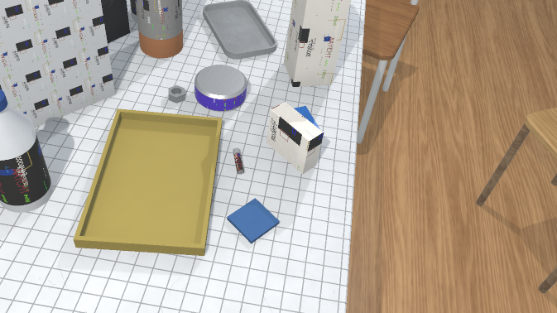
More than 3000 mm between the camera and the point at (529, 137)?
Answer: Nope
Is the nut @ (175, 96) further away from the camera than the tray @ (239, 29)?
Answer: Nope
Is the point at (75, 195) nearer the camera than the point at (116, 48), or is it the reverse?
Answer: The point at (75, 195)
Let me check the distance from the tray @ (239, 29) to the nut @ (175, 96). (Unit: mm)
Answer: ~235 mm
